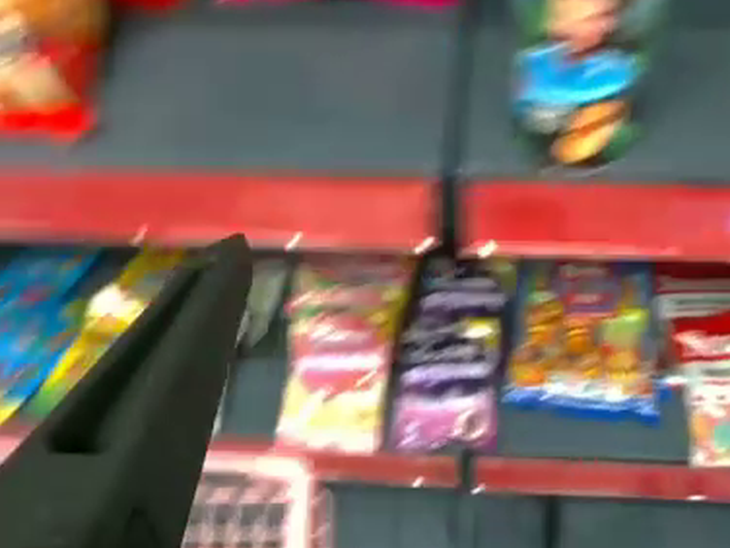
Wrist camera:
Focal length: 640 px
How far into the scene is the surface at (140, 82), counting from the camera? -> 431 mm
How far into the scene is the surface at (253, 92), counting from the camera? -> 406 mm
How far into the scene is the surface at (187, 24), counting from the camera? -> 469 mm
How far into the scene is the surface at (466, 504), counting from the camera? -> 982 mm
